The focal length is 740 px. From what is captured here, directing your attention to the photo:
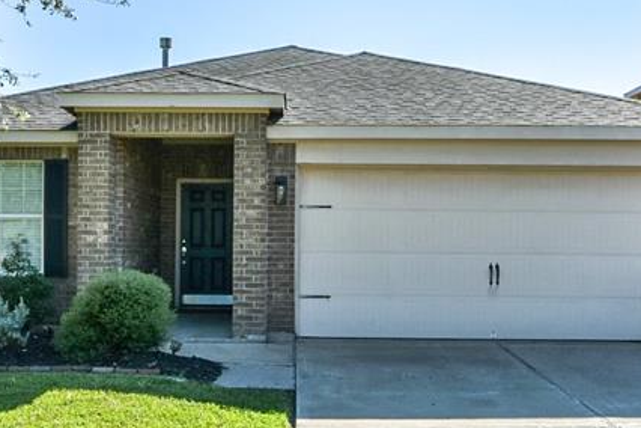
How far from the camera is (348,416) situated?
5.89 metres

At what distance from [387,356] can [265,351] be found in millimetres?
1451

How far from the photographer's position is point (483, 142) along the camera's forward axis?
9358 millimetres

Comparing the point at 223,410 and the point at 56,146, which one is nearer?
the point at 223,410

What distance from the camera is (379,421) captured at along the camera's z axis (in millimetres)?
5807

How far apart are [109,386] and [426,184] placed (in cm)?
496

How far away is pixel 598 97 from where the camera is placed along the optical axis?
432 inches

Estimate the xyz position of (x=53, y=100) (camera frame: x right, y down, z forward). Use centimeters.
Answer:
(-412, -172, 1131)

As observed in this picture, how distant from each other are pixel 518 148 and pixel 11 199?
6.76 meters

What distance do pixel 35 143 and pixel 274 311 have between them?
3911mm

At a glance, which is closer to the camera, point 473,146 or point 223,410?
point 223,410

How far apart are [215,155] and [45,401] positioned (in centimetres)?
692

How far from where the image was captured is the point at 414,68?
12.8 metres

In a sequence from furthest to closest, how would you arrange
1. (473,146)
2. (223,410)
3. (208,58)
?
(208,58) → (473,146) → (223,410)

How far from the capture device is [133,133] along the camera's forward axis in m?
9.25

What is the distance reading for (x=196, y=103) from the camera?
9.02 metres

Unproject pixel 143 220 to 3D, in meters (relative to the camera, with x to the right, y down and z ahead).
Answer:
(-2.68, 0.12, 11.02)

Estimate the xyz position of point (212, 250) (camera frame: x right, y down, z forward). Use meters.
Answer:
(-1.83, 0.64, 12.30)

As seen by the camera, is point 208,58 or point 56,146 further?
point 208,58

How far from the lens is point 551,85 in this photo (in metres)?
11.7

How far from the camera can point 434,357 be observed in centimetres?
830

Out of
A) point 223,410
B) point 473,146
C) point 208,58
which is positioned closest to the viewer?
point 223,410

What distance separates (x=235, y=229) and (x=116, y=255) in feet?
5.11
